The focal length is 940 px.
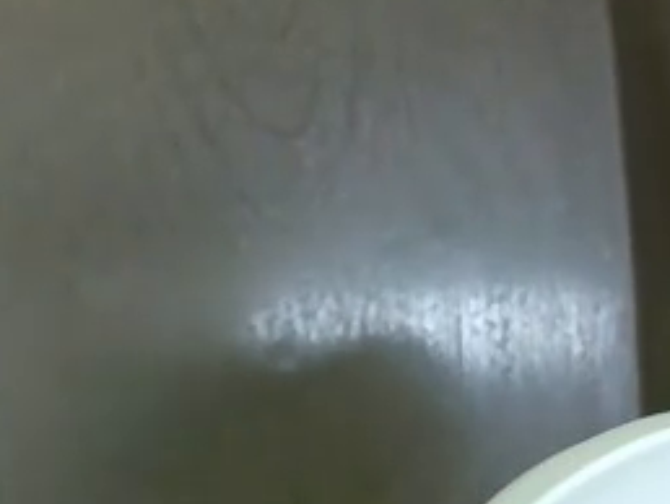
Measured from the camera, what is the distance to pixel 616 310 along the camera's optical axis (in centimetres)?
31.3

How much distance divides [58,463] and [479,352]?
0.466 ft

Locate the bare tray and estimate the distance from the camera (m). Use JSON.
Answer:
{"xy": [245, 287], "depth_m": 0.298}

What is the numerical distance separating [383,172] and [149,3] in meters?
0.09

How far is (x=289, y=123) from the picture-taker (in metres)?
0.30

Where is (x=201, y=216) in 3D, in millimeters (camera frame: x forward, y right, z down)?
(297, -42, -12)

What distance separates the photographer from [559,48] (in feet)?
1.03

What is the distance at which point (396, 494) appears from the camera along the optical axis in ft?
0.99

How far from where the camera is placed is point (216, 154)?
299mm

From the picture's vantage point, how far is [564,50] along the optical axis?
0.32m

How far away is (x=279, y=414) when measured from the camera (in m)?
0.30

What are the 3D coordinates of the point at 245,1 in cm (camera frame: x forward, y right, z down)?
(30.3, -2.9, -8.3)

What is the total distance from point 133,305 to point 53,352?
3.0 cm

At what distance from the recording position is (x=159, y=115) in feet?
0.98
